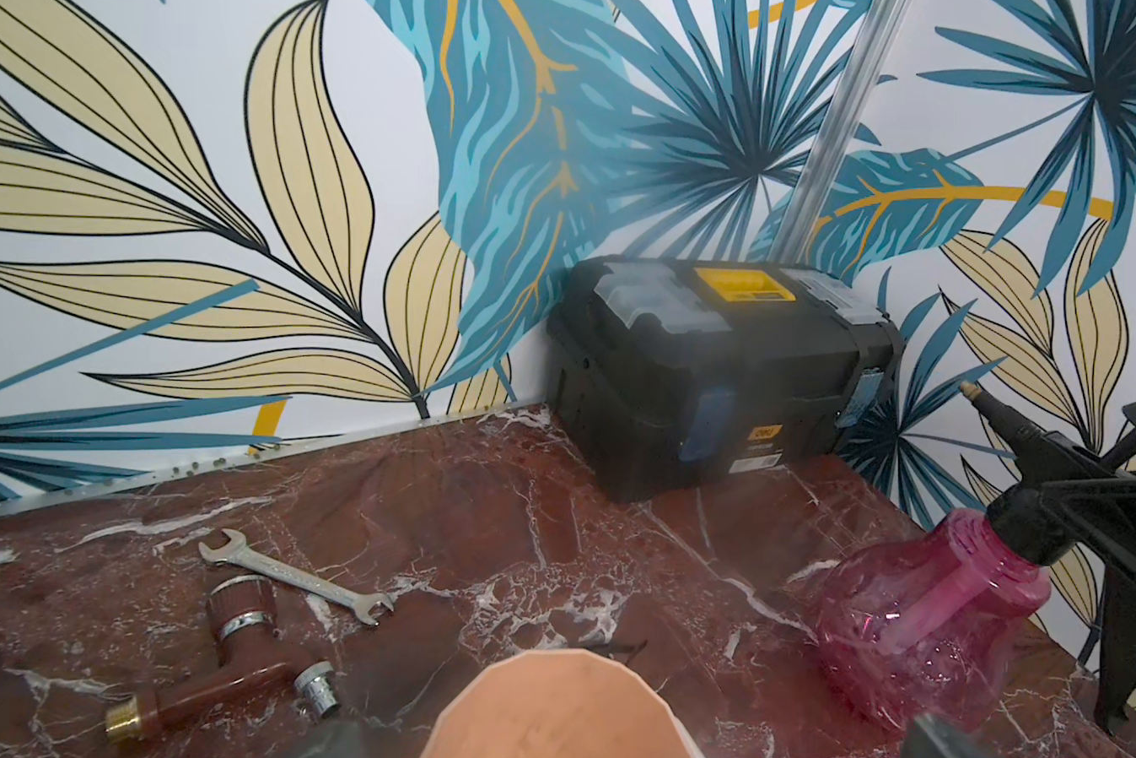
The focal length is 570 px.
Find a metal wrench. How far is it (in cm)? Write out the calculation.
Location: (233, 554)
Edges: (222, 546), (375, 606)
Size in pixels = √((375 − 222)² + (606 − 546)²) = 164 px
Physical size ≈ 12.3 cm
Depth = focal length × physical size / size in pixels = 570 × 12.3 / 164 = 42.8 cm
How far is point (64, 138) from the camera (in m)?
0.346
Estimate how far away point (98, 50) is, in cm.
33.5
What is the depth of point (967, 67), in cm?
65.7
